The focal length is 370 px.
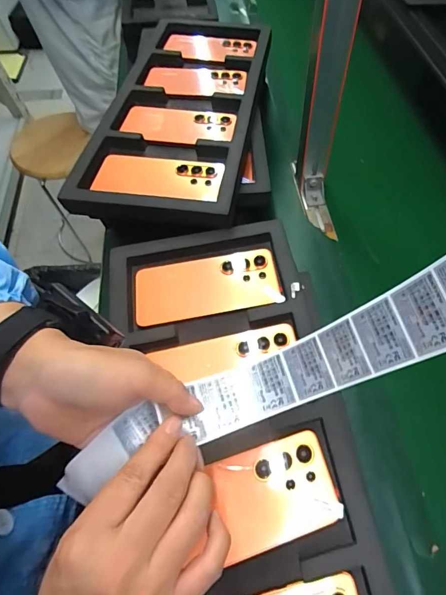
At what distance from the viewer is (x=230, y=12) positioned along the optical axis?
0.974m

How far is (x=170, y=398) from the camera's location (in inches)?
10.57

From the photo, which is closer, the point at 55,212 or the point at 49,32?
the point at 49,32

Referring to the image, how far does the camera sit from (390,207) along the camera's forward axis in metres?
1.223

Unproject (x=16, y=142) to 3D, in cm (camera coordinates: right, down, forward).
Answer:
(-72.4, -57.7, 140.8)

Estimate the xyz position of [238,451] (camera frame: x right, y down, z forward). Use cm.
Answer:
(2.1, 14.4, 37.6)

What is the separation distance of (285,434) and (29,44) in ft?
7.934

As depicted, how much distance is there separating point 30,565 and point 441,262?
0.402 meters

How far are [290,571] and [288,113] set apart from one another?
0.746 metres

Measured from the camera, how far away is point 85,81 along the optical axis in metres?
1.026

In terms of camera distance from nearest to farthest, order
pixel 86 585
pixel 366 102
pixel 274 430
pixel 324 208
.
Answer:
pixel 86 585, pixel 274 430, pixel 324 208, pixel 366 102

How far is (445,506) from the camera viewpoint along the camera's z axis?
0.431m

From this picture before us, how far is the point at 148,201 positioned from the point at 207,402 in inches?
10.98

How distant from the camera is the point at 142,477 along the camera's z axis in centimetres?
24.0

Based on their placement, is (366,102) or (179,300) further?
(366,102)

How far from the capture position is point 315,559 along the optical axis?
33.0cm

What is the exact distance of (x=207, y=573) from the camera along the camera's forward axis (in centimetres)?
22.0

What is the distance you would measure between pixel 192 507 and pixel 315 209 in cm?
52.7

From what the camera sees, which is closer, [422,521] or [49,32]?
[422,521]

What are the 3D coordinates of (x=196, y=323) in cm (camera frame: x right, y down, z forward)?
(-2.5, 2.5, 44.7)

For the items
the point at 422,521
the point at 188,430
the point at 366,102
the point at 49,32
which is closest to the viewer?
the point at 188,430

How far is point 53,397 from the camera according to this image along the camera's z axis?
0.255m

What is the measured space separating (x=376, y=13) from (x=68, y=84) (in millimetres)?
1014
